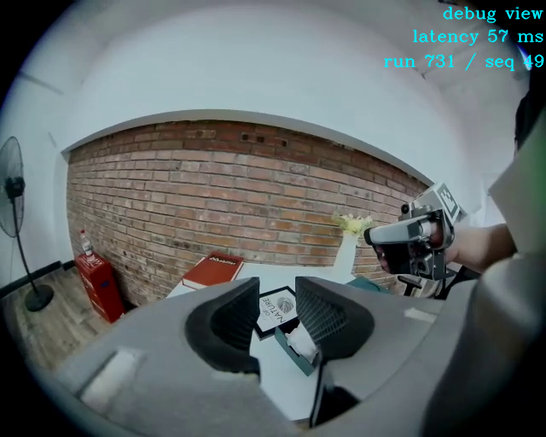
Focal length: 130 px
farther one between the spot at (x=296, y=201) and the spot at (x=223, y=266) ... The spot at (x=296, y=201)
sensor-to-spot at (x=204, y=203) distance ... 59 cm
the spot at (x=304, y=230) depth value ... 66 cm
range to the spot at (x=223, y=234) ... 62 cm
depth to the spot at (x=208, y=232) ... 61 cm
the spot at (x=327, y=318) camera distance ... 7 cm
